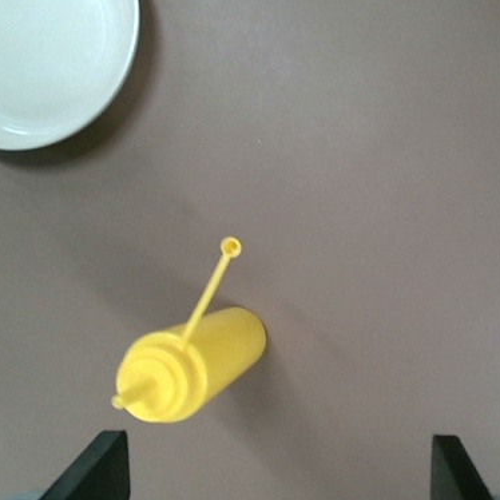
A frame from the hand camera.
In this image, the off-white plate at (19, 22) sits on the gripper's left.
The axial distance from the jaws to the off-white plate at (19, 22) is 283 millimetres.
